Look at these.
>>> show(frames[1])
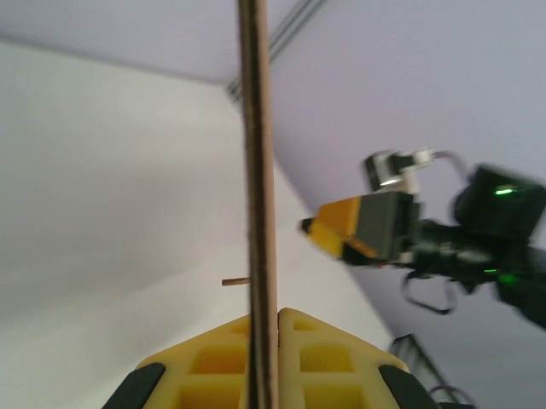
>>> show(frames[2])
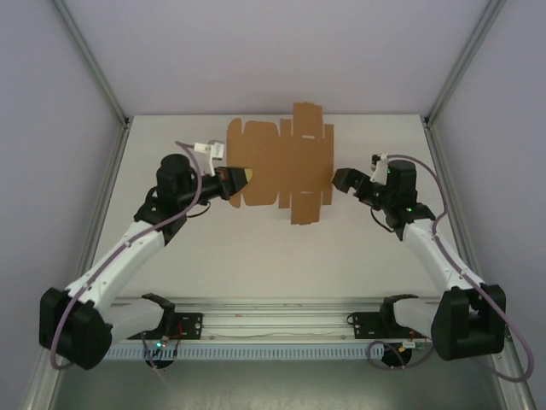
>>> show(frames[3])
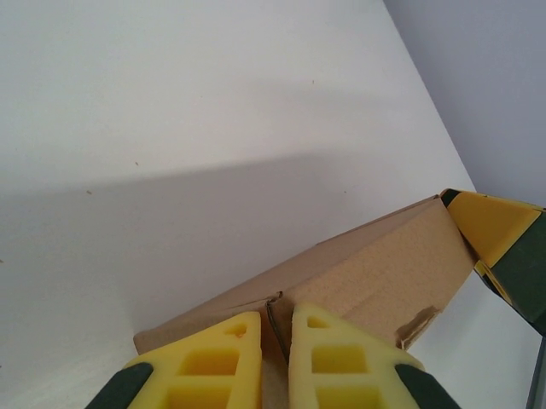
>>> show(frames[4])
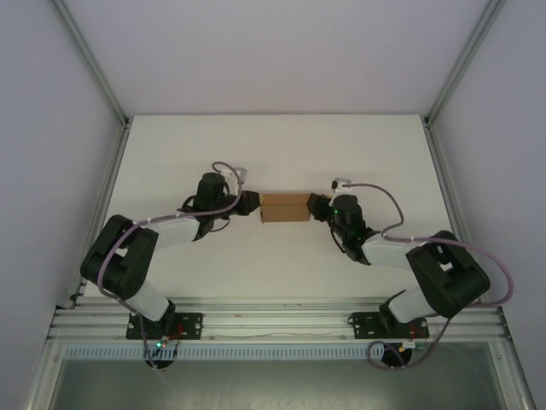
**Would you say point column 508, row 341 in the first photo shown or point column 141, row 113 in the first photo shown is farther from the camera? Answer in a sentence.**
As for point column 508, row 341 in the first photo shown and point column 141, row 113 in the first photo shown, the farther away is point column 508, row 341 in the first photo shown.

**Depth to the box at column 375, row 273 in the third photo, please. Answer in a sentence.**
Along the camera's viewing axis, the box at column 375, row 273 in the third photo is 5.0 inches out.

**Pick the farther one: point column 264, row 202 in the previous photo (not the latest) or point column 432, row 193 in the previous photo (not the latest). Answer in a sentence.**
Given point column 264, row 202 in the previous photo (not the latest) and point column 432, row 193 in the previous photo (not the latest), the farther one from the lens is point column 432, row 193 in the previous photo (not the latest).

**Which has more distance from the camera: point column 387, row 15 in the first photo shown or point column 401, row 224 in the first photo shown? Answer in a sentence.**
Between point column 401, row 224 in the first photo shown and point column 387, row 15 in the first photo shown, the object deeper in the scene is point column 387, row 15 in the first photo shown.

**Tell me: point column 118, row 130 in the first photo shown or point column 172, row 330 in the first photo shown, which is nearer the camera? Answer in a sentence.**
Weighing point column 118, row 130 in the first photo shown against point column 172, row 330 in the first photo shown for camera distance, the nearer is point column 172, row 330 in the first photo shown.

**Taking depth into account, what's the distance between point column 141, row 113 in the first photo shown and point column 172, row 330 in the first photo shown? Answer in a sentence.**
Going straight from point column 141, row 113 in the first photo shown to point column 172, row 330 in the first photo shown covers 14.3 inches.

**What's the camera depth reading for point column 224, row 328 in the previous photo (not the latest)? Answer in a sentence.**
The estimated depth of point column 224, row 328 in the previous photo (not the latest) from the camera is 3.1 inches.

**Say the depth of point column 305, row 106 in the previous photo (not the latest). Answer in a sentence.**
From the lens, point column 305, row 106 in the previous photo (not the latest) is about 11.5 inches away.

